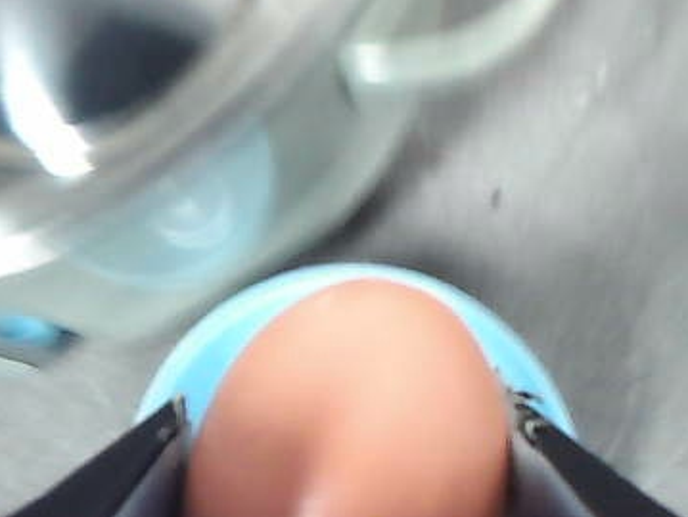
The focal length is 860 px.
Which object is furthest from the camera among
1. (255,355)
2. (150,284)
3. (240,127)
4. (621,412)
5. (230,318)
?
(621,412)

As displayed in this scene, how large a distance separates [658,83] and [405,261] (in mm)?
106

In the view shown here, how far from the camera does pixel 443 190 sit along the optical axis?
296 mm

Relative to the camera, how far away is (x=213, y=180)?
0.566 ft

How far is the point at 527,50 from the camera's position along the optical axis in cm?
30.3

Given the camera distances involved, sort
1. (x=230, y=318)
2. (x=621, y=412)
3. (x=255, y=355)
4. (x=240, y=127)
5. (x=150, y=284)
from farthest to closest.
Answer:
(x=621, y=412) > (x=230, y=318) > (x=150, y=284) > (x=240, y=127) > (x=255, y=355)

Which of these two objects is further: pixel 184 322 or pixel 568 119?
pixel 568 119

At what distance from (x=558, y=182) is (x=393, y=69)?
0.423 ft

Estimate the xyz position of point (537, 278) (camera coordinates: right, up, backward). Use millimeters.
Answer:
(65, -7, -289)

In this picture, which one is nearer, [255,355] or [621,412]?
[255,355]

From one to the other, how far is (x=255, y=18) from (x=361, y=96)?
0.03 m

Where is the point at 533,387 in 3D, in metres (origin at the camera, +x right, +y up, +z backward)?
(0.052, -0.035, -0.236)

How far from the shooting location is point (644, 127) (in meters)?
0.29

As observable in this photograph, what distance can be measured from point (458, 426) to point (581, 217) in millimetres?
185

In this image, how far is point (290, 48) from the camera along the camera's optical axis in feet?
0.54

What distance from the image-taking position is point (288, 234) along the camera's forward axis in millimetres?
229

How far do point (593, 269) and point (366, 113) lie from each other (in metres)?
0.12

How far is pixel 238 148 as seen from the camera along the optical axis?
0.551 feet

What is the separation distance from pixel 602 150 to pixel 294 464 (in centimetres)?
21.3

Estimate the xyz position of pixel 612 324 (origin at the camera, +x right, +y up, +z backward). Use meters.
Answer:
(0.088, -0.022, -0.285)

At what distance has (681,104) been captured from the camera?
295mm

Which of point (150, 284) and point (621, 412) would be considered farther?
point (621, 412)

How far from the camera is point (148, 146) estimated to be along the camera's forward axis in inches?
6.58
